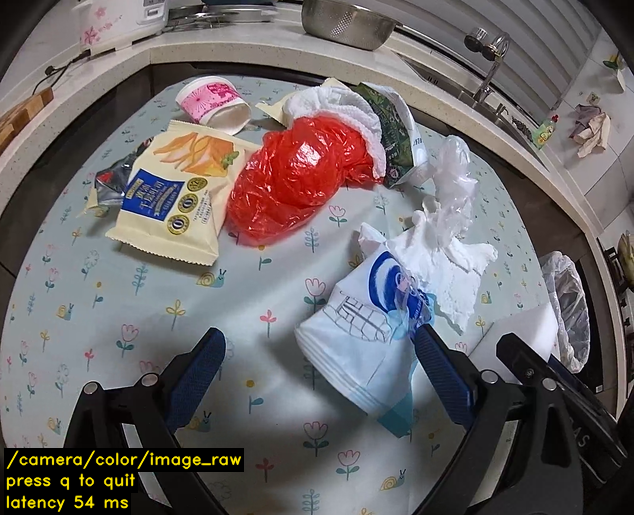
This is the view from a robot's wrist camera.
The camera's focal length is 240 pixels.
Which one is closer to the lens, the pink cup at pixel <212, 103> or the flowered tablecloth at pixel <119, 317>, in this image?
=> flowered tablecloth
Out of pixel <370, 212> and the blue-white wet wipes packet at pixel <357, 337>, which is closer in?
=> blue-white wet wipes packet at pixel <357, 337>
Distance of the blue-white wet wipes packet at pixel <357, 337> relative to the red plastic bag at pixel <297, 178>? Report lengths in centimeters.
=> 10.3
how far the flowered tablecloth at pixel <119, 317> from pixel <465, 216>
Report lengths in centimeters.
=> 29.8
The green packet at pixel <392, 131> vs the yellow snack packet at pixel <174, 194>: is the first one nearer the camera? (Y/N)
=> N
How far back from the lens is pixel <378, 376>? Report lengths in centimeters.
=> 10.3
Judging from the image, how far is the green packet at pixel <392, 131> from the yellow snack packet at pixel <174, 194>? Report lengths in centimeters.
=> 21.4
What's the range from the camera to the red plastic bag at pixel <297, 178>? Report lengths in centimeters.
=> 15.2
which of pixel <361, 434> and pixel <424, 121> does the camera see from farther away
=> pixel <424, 121>
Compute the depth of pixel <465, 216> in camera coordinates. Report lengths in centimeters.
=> 19.9
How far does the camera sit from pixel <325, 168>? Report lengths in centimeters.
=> 15.8
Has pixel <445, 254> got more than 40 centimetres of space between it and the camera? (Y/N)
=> N
